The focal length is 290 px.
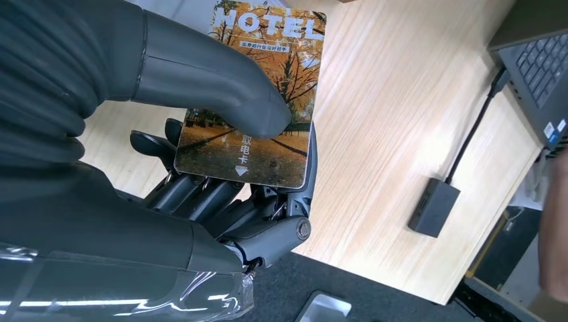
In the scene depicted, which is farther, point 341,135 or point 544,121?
point 544,121

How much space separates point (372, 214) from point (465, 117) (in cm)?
19.1

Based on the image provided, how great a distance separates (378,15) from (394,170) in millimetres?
177

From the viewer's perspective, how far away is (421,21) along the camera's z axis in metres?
0.317

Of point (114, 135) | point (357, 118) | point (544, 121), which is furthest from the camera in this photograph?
point (544, 121)

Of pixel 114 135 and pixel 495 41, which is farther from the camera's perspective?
pixel 495 41

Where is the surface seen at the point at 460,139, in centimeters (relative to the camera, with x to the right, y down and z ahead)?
(25.0, -3.5, 40.3)

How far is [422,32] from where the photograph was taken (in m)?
0.321

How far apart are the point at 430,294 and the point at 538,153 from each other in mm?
318

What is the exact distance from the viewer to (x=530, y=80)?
1.322 feet

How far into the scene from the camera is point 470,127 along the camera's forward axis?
40.6 centimetres

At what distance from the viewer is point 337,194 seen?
322 mm

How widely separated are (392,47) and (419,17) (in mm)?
48

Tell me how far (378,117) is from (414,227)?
170 millimetres

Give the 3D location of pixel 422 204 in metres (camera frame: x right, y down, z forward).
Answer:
(0.190, 0.054, 0.393)

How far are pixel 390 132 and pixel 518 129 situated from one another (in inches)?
11.07

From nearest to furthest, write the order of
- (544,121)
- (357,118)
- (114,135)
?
1. (114,135)
2. (357,118)
3. (544,121)

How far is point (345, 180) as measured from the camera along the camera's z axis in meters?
0.323

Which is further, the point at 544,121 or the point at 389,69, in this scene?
the point at 544,121

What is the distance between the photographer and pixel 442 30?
0.333 meters

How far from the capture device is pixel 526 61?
15.20 inches

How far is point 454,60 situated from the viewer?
1.164 feet

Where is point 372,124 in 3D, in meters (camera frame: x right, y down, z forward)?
(0.100, -0.045, 0.322)
